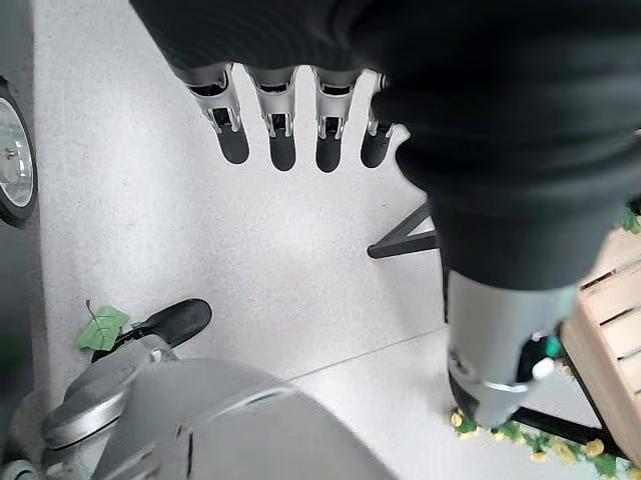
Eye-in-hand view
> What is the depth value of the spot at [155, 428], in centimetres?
12.4 centimetres
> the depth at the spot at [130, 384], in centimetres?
25.6 centimetres
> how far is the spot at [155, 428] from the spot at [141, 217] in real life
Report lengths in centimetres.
52.2 centimetres
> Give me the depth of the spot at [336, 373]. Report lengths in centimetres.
64.2 centimetres
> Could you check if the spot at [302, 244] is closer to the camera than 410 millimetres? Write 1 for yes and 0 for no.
0
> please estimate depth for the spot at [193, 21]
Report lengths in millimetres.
65 millimetres
